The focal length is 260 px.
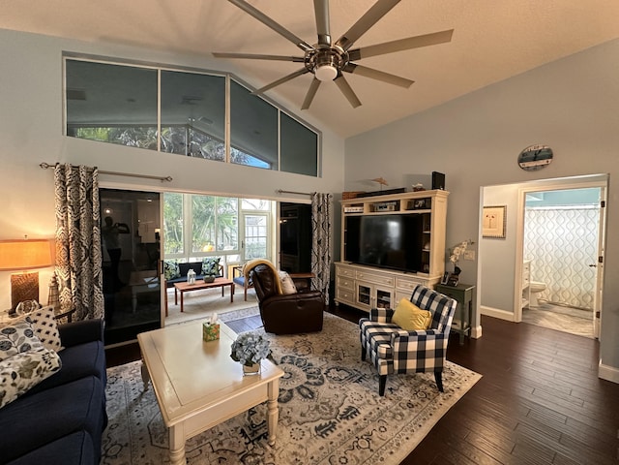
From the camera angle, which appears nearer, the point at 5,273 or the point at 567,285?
the point at 5,273

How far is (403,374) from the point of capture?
2.42 metres

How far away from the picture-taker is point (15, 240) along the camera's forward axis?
8.02 feet

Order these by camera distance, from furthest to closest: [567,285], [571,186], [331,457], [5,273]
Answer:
[567,285] → [571,186] → [5,273] → [331,457]

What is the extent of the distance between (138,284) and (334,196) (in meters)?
3.72

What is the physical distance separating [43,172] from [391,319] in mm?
4179

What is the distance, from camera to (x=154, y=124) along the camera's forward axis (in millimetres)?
3480

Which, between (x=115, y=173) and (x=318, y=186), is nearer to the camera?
(x=115, y=173)

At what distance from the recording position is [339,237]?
217 inches

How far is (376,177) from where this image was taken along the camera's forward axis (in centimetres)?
480

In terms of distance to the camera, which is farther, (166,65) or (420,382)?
(166,65)

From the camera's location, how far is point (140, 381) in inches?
98.5

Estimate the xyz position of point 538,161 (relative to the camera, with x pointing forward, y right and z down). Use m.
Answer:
(2.93, 2.60, -0.81)

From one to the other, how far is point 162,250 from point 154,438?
238cm

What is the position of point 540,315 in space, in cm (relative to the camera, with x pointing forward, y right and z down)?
(437, 391, 140)

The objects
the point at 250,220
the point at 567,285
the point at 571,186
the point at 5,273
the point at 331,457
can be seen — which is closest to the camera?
the point at 331,457

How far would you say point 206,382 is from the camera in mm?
1719

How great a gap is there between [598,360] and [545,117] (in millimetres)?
2782

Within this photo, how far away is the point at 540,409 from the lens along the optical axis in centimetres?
214

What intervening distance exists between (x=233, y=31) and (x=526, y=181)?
3800mm

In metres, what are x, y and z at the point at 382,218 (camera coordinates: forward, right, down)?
(4.21, 1.19, -0.23)

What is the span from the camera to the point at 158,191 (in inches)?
137

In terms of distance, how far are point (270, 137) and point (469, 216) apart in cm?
343
